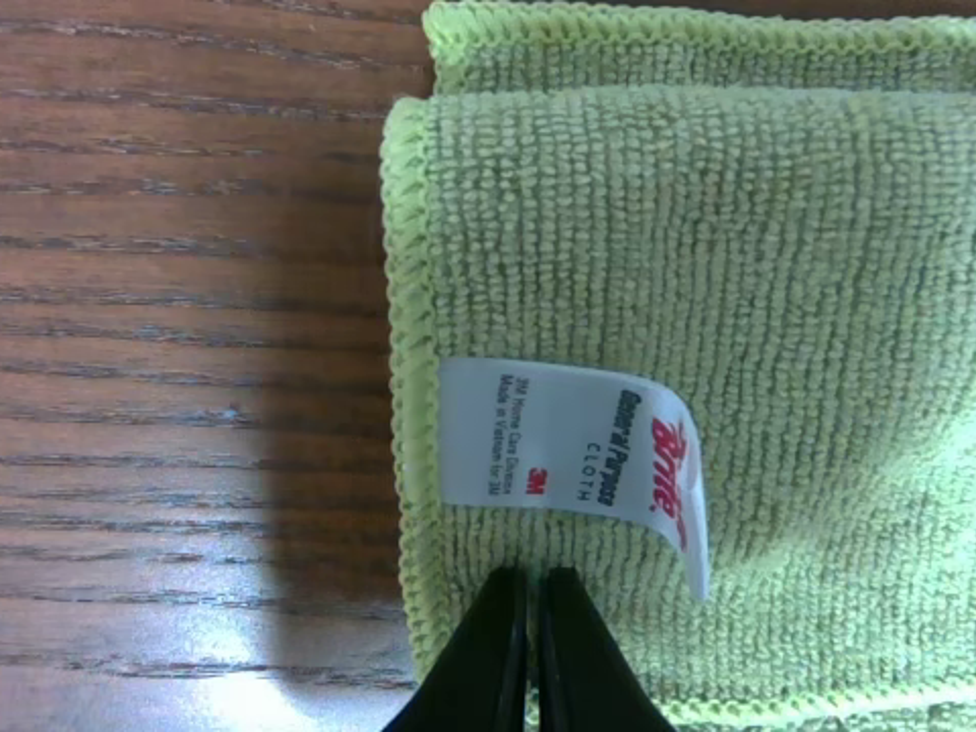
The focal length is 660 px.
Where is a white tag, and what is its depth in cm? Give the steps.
Pixel: (570, 438)
Edges: (440, 400), (705, 501)
Apparent span = √((705 - 440)² + (501 - 400)²) = 284 px
Physical span ≈ 3.6 cm
Depth = focal length · physical span / apparent span = 660 · 3.6 / 284 = 8.4 cm
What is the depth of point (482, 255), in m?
0.076
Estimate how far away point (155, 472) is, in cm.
9.1
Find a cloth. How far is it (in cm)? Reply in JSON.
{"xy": [818, 220], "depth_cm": 7.7}
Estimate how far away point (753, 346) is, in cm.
8.1
